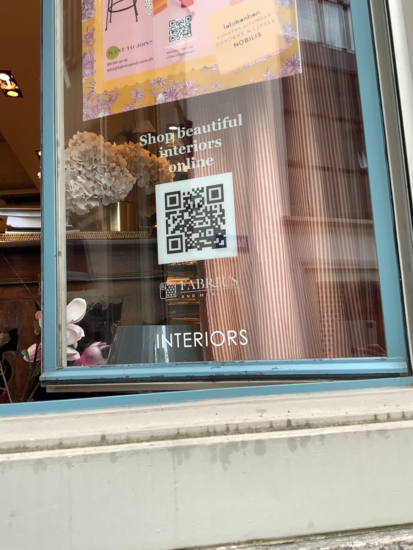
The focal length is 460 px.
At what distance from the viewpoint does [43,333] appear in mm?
1193

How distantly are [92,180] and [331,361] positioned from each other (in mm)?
923

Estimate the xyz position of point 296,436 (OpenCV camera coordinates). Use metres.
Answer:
(0.14, 0.25, 0.68)

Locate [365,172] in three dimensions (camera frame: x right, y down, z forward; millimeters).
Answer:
(452, -275, 1296)

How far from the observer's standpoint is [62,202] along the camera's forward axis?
128cm

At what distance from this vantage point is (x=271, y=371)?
3.21 ft

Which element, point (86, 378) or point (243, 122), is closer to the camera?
point (86, 378)

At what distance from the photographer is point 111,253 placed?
150cm

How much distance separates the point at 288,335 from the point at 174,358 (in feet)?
0.97

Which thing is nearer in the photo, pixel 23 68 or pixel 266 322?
pixel 266 322

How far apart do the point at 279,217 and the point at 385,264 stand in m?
0.32

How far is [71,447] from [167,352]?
0.54m

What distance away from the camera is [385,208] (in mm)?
946

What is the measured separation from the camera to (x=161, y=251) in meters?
1.16

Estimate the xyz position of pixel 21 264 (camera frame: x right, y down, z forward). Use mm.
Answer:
(-584, -15, 1454)

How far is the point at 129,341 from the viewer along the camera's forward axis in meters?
1.19

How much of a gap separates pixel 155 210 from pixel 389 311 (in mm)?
617

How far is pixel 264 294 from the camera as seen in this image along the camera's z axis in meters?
1.17

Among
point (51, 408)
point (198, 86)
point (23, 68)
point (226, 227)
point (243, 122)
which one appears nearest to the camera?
point (51, 408)

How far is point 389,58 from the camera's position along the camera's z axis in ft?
3.19

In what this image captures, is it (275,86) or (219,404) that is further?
(275,86)

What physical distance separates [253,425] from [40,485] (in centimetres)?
31

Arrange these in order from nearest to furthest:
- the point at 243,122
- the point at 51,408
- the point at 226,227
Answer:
the point at 51,408, the point at 226,227, the point at 243,122
